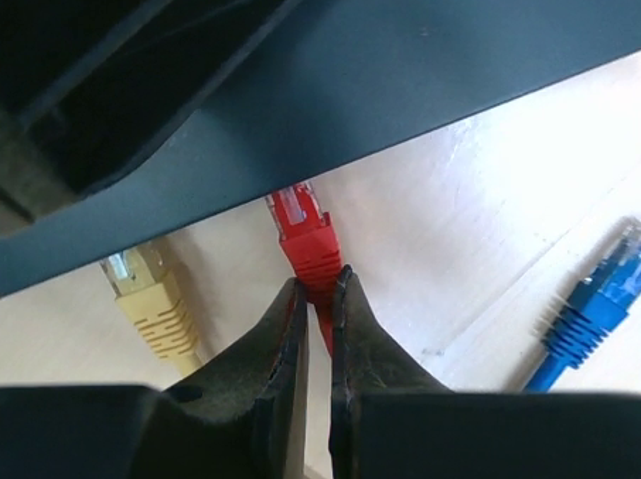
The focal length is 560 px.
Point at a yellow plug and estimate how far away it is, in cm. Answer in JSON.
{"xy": [147, 291], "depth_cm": 14.1}
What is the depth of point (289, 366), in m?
0.088
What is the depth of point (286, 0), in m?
0.088
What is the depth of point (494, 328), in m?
0.162
